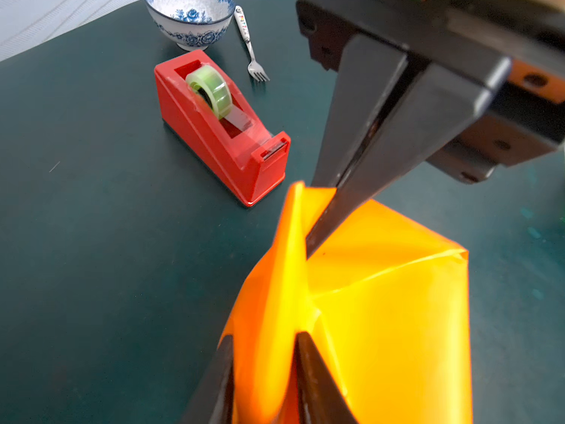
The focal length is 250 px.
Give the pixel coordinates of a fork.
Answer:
(251, 51)

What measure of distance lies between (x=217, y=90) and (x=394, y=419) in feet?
0.80

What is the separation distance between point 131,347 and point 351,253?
0.19 meters

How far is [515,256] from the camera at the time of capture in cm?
32.9

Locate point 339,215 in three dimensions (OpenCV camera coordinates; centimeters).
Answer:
(2.2, 0.1, 10.0)

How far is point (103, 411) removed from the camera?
174 mm

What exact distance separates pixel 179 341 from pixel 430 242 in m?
0.19

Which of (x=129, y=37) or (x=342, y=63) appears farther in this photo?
(x=129, y=37)

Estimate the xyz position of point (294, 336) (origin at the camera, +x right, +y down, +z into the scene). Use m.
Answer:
(0.004, 0.038, 0.083)

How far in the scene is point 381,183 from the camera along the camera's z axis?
93mm

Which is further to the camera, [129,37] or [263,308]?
[129,37]

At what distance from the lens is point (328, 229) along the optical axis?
0.10 meters

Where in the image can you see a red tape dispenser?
(222,132)

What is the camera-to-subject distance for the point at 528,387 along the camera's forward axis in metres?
0.26

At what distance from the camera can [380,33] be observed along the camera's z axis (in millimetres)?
85

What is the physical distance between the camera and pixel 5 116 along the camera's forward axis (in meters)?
0.25

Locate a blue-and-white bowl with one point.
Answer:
(189, 16)

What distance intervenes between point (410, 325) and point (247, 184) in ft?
0.58

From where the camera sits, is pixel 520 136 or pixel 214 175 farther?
pixel 214 175

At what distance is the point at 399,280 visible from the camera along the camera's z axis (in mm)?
116
